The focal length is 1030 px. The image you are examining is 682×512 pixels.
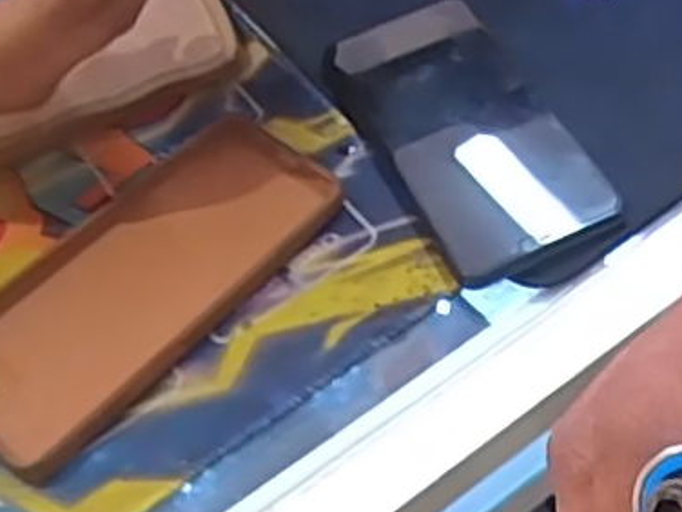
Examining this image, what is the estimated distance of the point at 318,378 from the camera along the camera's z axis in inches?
15.06

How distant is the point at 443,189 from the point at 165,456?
0.143 m

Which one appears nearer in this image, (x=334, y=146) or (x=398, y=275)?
(x=398, y=275)

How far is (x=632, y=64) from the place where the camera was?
17.35 inches

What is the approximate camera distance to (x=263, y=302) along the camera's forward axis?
40.6 cm

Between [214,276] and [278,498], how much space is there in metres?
0.096

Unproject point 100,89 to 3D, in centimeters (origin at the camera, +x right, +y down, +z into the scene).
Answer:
(-10.7, -7.6, 47.7)

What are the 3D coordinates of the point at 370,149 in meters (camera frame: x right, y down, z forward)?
(0.013, -0.045, 0.439)

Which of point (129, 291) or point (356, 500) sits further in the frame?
point (129, 291)

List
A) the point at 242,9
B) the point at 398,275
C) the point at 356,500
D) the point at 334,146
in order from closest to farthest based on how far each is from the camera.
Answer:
the point at 356,500, the point at 398,275, the point at 334,146, the point at 242,9

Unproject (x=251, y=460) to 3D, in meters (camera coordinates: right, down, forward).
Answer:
(-0.030, 0.069, 0.370)

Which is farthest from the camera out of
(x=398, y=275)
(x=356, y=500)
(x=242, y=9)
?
(x=242, y=9)

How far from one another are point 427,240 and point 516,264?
0.039 m

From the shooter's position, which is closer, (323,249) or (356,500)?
(356,500)

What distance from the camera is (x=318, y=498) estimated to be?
0.358 m

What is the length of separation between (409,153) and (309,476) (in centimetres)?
14.0

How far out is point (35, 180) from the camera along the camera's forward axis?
0.464 m

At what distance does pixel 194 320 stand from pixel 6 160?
5.07 inches

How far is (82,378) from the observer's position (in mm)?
399

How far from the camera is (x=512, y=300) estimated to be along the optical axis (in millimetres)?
387

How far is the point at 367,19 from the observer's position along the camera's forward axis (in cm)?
48.9

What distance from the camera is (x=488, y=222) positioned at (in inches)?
15.62

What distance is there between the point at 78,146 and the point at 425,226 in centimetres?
16.4
